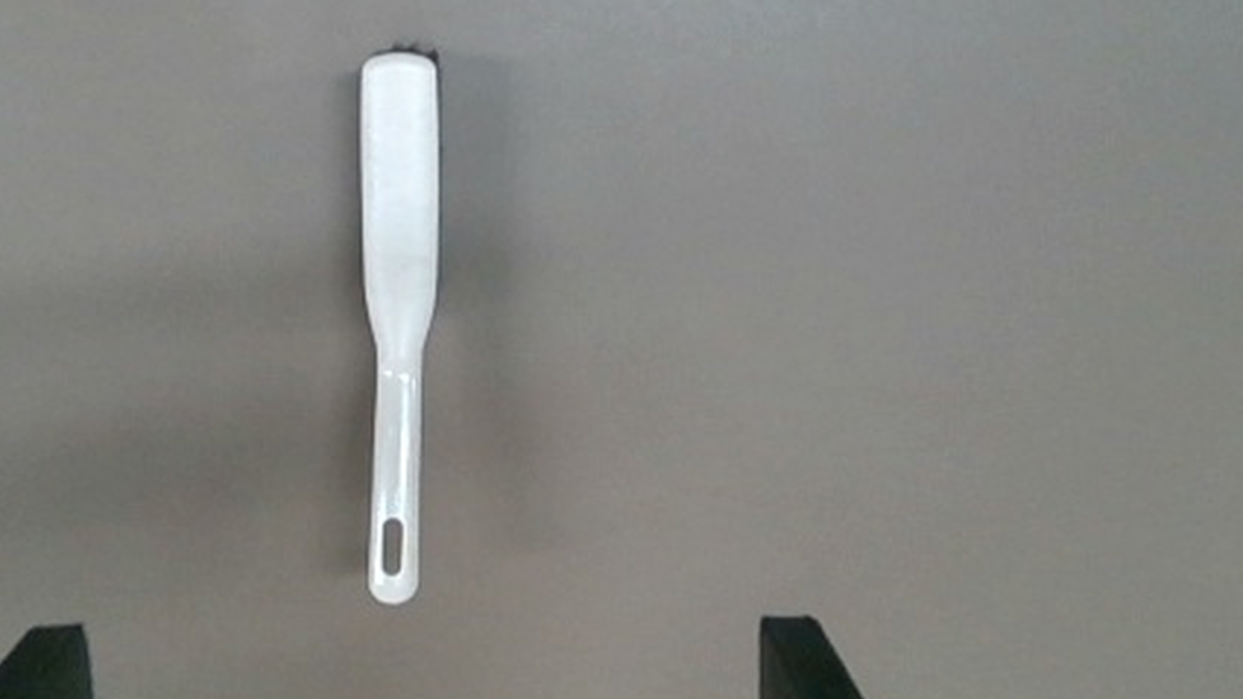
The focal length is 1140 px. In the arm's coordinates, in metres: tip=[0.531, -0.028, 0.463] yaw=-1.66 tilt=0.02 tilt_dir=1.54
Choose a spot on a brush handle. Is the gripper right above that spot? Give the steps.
Brush handle: at (399, 384)
Going straight down, the gripper lands at: (490, 238)
Offset right in the image ≈ -0.047 m
Offset up in the image ≈ -0.068 m
Image right, in the arm's axes = (cos(yaw), sin(yaw)) = (cos(-1.66), sin(-1.66)) = (-0.089, -0.996)
Image up, in the arm's axes = (-sin(yaw), cos(yaw)) = (0.996, -0.089)
Move = offset right · image right + offset up · image up = -0.047 · (-0.089, -0.996) + (-0.068) · (0.996, -0.089) = (-0.064, 0.053) m
Target = tip + move = (0.531, -0.028) + (-0.064, 0.053) = (0.467, 0.025) m
Length of the move = √((-0.064)² + 0.053²) = 0.083 m
Lined up (within 0.02 m)? 0.083 ≥ 0.02, so no
